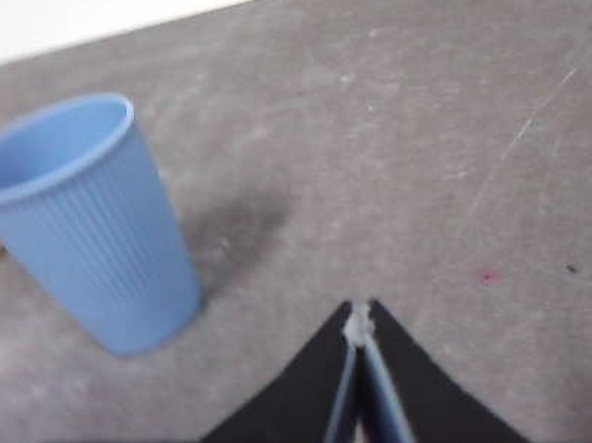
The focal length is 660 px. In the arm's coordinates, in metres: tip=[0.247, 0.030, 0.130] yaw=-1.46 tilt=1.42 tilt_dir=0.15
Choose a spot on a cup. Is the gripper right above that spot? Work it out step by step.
Cup: at (84, 221)
Where the gripper would land: below the picture
Gap right in the picture ~ -0.119 m
Gap up in the picture ~ 0.120 m
Picture right, in the arm's axes = (cos(yaw), sin(yaw)) = (cos(-1.46), sin(-1.46)) = (0.111, -0.994)
Picture up, in the arm's axes = (-sin(yaw), cos(yaw)) = (0.994, 0.111)
Move = gap right * picture right + gap up * picture up = -0.119 * (0.111, -0.994) + 0.120 * (0.994, 0.111) = (0.106, 0.132) m
Target = tip + move = (0.247, 0.030) + (0.106, 0.132) = (0.353, 0.162) m
Distance to move = sqrt(0.106**2 + 0.132**2) = 0.169 m
Lined up (within 0.02 m)? 0.169 >= 0.02, so no
